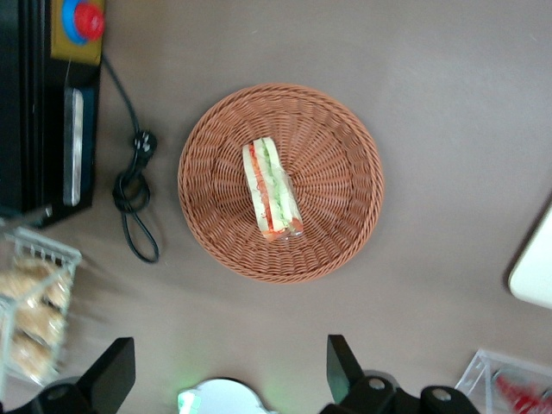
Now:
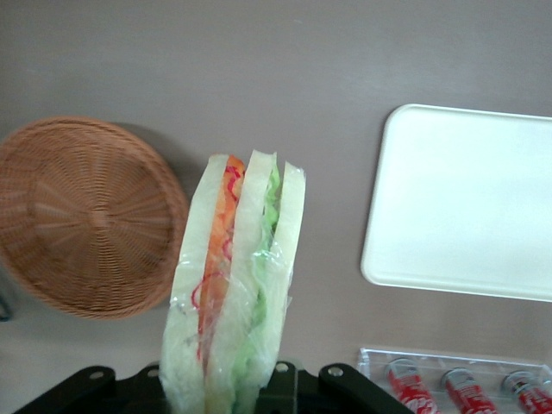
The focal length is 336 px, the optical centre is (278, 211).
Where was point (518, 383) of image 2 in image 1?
out of view
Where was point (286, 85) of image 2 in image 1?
[501, 97]
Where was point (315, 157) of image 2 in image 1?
[502, 170]
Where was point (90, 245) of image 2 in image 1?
hidden
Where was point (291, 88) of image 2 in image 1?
[504, 100]
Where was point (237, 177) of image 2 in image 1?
moved
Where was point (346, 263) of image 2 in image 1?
[494, 273]
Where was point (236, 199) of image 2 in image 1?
moved
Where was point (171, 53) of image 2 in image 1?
[400, 43]
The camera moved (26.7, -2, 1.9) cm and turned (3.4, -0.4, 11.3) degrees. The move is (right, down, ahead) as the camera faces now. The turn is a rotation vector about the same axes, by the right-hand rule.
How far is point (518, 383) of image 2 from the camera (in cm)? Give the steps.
Same point in image 1: out of view, so can't triangulate
Estimated depth ≈ 53.5 cm
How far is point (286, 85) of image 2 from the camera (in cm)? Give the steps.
Same point in image 1: (501, 97)
Lens distortion: small
With the camera's turn undone = (501, 97) rotated by (-3.4, 0.4, -11.3) degrees = (475, 78)
Parallax in x = 475 − 286 = 189 px
Pixels from centre = 475 − 278 = 197 px
Depth = (focal length × move right − pixels from centre × move ahead) ÷ parallax = (336 × 26.7 − 197 × 1.9) ÷ 189 = (8971.2 − 374.3) ÷ 189 = 8596.9 ÷ 189 = 45.5 cm
